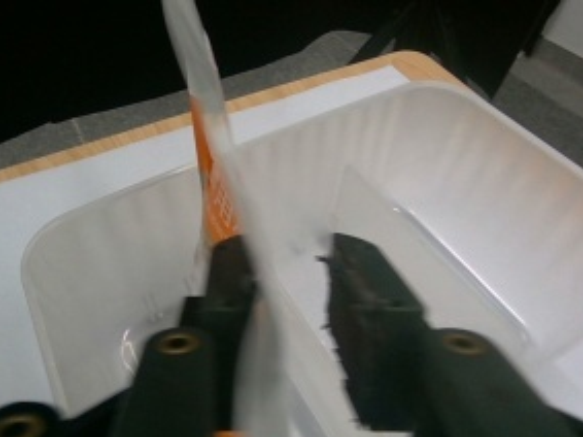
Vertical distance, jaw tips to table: 14 cm
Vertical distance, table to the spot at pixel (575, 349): 0 cm
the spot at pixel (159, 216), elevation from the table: 7 cm
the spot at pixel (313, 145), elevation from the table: 7 cm
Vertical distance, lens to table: 23 cm
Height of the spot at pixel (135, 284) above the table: 3 cm
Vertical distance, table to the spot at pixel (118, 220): 8 cm
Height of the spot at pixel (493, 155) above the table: 7 cm
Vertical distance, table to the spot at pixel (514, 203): 6 cm
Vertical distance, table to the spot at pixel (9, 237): 0 cm
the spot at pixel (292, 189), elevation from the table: 5 cm
